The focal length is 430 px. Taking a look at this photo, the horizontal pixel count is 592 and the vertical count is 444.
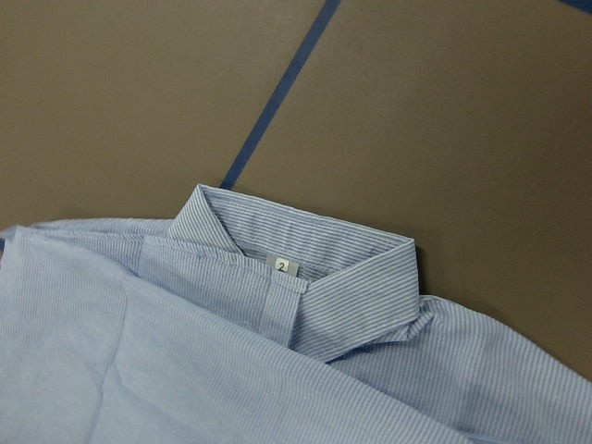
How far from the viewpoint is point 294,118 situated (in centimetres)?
30.4

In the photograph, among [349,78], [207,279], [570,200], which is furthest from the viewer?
[207,279]

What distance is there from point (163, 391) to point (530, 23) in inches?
13.75

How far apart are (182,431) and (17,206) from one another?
10.55 inches

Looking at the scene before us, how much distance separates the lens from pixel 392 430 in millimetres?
254

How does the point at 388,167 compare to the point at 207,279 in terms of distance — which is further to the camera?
the point at 207,279

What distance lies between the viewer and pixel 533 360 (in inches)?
9.66

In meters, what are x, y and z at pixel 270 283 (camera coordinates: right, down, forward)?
(-0.019, 0.044, 0.297)

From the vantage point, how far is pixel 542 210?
24.7cm

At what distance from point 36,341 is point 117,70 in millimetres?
248

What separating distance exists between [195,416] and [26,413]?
0.638 ft

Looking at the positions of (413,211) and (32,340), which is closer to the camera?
(413,211)

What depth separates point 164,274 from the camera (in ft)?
1.087

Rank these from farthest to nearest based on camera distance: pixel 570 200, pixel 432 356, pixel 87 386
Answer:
pixel 87 386
pixel 432 356
pixel 570 200

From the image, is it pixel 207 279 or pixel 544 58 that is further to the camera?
pixel 207 279

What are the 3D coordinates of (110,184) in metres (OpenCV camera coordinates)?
(-0.160, -0.031, 0.367)

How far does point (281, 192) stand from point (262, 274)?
59mm

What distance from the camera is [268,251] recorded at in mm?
301

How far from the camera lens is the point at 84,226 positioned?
365 mm

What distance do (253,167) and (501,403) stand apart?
0.726 ft

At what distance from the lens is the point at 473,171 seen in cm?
26.1

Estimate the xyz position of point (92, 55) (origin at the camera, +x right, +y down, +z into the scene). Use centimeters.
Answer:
(-18.1, -14.6, 37.7)

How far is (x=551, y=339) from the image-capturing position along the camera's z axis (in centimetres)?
24.7
